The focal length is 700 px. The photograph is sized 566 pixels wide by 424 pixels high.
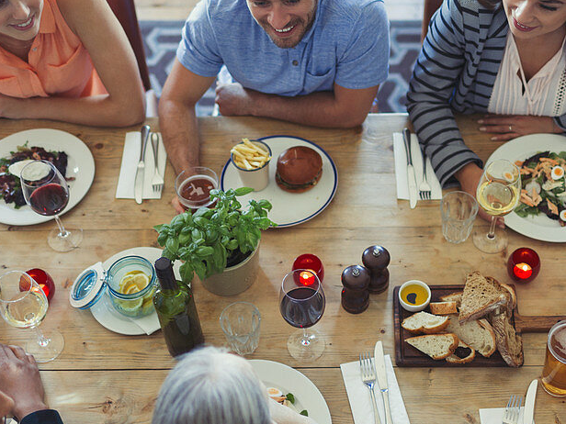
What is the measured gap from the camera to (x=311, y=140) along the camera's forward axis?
2.02m

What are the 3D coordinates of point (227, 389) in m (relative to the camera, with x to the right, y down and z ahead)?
(-0.08, 0.27, 1.08)

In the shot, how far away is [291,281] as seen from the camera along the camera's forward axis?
163 cm

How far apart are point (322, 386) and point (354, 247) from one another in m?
0.39

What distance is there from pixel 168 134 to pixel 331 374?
850mm

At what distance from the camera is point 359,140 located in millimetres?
2021

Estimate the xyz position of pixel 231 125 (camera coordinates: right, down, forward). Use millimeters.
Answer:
(-150, -254, 2090)

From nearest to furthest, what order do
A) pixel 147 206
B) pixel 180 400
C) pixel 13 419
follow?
pixel 180 400
pixel 13 419
pixel 147 206

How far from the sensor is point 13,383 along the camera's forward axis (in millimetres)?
1580

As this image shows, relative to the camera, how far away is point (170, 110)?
80.9 inches

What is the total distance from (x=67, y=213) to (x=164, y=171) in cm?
28

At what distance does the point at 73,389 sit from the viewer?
1.62 m

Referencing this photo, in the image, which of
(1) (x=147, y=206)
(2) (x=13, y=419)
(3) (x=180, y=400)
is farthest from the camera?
(1) (x=147, y=206)

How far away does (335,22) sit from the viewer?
2023 millimetres

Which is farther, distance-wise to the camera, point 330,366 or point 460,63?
point 460,63

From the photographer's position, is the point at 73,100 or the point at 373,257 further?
the point at 73,100

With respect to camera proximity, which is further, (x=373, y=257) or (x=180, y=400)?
(x=373, y=257)

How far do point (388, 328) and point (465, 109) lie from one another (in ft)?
2.53

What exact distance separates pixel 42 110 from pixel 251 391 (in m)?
1.33

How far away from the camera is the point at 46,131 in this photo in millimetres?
2087

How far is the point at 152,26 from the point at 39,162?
2.10m

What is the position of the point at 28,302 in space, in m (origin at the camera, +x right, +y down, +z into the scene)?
(-0.59, 0.21, 1.68)

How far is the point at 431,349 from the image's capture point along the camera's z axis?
1.58 metres
